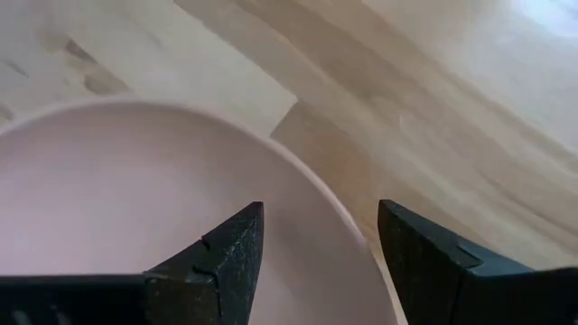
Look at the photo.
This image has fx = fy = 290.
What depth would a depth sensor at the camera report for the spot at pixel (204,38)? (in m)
The spot at pixel (204,38) is at a depth of 0.137m.
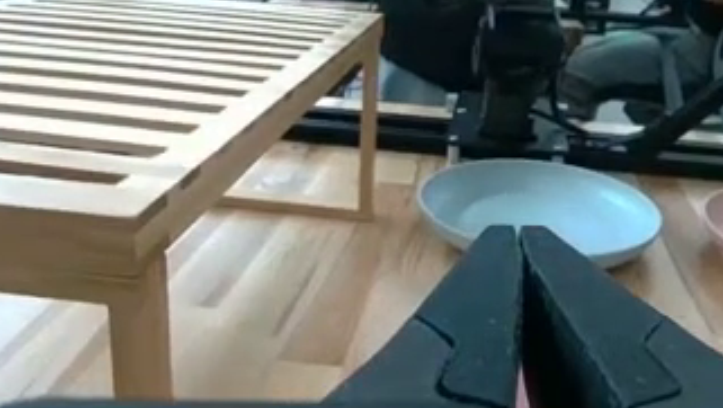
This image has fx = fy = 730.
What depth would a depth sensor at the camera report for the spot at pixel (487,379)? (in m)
The spot at pixel (487,379) is at a depth of 0.063m.
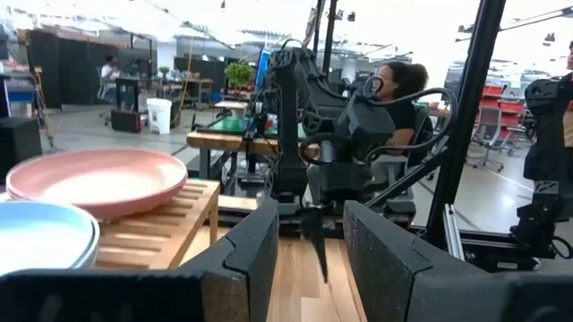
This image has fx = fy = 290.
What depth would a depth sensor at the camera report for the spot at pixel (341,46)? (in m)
The spot at pixel (341,46) is at a depth of 4.242m.
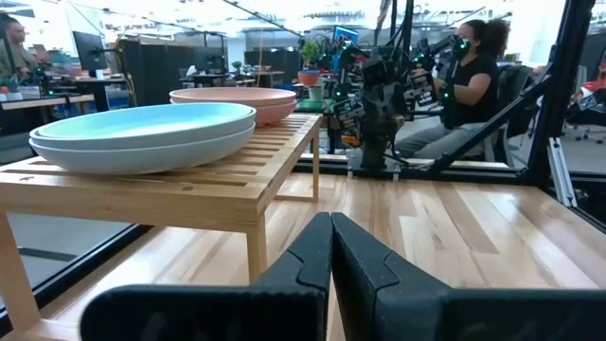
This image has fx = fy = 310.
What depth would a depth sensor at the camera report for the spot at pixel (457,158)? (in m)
The spot at pixel (457,158) is at a depth of 0.709m.
